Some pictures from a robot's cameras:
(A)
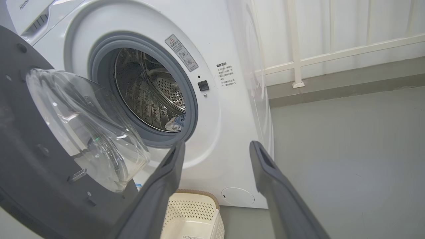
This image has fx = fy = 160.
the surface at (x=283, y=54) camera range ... 927 millimetres
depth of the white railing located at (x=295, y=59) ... 898 millimetres
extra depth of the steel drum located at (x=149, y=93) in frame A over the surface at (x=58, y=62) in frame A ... 331 millimetres
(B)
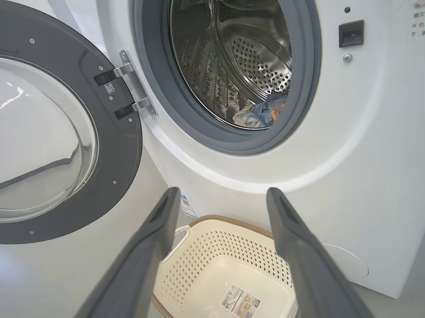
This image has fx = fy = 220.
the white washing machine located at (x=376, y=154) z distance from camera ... 224 millimetres
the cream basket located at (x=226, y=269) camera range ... 512 millimetres
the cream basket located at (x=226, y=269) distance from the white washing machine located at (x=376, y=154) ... 416 millimetres
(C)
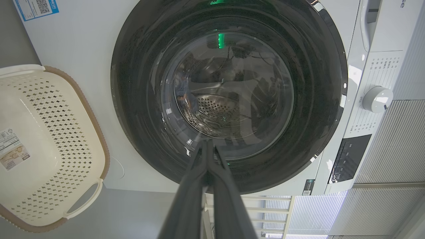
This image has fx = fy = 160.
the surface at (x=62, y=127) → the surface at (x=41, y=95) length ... 78 millimetres
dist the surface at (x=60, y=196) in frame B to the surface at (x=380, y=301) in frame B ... 597 millimetres
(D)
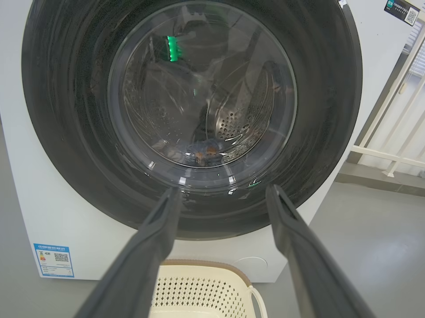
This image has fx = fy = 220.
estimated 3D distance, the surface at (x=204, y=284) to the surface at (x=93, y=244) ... 227 millimetres
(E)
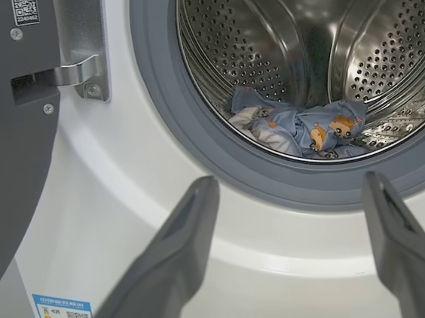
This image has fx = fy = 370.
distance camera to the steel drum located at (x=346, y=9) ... 459 millimetres
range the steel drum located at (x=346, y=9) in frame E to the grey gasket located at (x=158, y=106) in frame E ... 315 millimetres
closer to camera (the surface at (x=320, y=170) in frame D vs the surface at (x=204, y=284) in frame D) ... the surface at (x=320, y=170) in frame D
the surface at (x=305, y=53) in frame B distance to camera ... 218 millimetres
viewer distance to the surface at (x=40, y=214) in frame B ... 369 millimetres
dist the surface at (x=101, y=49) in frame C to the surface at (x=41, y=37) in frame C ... 119 millimetres
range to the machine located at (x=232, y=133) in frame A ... 371 millimetres
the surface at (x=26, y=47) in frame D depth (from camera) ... 223 millimetres
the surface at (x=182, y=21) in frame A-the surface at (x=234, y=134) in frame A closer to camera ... the surface at (x=182, y=21) in frame A
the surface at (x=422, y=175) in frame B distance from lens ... 208 millimetres
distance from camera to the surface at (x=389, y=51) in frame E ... 475 millimetres
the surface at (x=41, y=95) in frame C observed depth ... 319 millimetres
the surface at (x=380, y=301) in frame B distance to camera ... 368 millimetres
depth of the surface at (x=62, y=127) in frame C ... 344 millimetres
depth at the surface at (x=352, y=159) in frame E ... 334 millimetres
